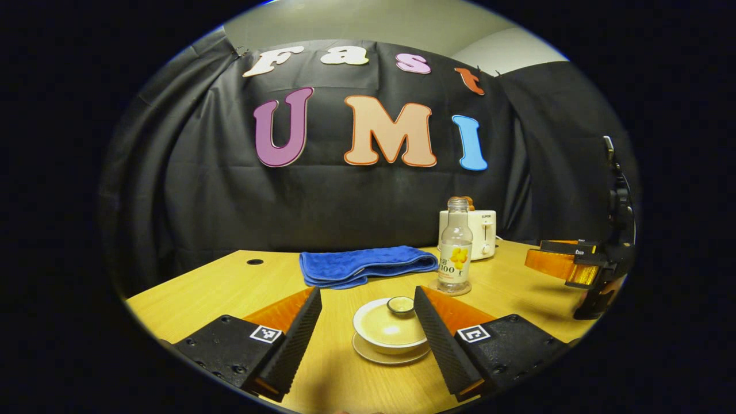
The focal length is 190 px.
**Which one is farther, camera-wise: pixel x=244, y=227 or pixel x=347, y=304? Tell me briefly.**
Of pixel x=244, y=227 and pixel x=347, y=304, the more distant from the viewpoint is pixel x=244, y=227.

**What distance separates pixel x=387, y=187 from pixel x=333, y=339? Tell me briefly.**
The actual distance between pixel x=387, y=187 and pixel x=333, y=339 is close to 55.2 cm.

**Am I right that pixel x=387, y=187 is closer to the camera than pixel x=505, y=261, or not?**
No.

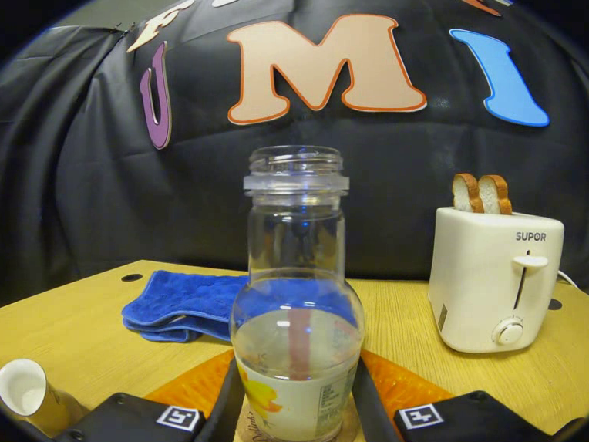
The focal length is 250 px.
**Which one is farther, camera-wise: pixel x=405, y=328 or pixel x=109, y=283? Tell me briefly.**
Of pixel x=405, y=328 and pixel x=109, y=283, the more distant from the viewpoint is pixel x=109, y=283.

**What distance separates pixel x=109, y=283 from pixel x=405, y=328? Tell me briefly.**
The actual distance between pixel x=109, y=283 and pixel x=405, y=328 is close to 62.3 cm.

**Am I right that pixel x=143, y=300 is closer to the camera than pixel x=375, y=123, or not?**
Yes.

